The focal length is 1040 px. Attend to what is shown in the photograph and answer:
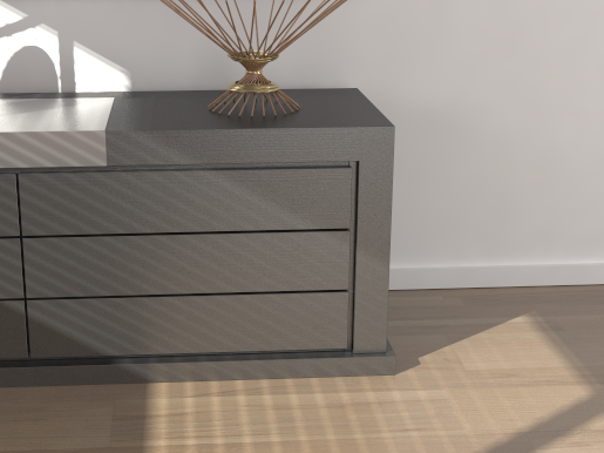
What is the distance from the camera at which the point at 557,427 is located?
229 cm

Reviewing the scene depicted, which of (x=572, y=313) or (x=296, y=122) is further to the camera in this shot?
(x=572, y=313)

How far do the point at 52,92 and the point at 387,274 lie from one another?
3.46 ft

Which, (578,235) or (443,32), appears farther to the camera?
(578,235)

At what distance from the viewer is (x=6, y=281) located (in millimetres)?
2358

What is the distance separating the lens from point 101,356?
2462 mm

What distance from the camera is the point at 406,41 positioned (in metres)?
2.87

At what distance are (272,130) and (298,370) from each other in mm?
582

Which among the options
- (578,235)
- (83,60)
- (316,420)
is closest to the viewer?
(316,420)

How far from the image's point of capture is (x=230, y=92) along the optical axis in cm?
251

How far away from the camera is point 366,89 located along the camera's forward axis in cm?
290

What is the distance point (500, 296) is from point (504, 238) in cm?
17

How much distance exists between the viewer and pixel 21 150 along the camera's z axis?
2270mm

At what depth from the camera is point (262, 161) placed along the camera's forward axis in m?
2.35

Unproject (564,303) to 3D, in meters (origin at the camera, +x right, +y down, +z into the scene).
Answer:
(0.74, 0.22, 2.99)

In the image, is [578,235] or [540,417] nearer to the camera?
[540,417]

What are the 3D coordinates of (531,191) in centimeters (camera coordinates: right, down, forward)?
(66, -10, 305)

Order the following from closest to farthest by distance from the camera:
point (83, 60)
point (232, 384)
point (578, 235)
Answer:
point (232, 384) → point (83, 60) → point (578, 235)

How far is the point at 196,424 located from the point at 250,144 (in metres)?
0.63

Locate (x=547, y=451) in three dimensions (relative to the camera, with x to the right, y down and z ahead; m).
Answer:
(0.51, 0.46, 2.19)

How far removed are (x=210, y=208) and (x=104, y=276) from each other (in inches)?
11.5

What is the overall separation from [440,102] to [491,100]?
147mm

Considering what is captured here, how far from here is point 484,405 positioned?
238cm
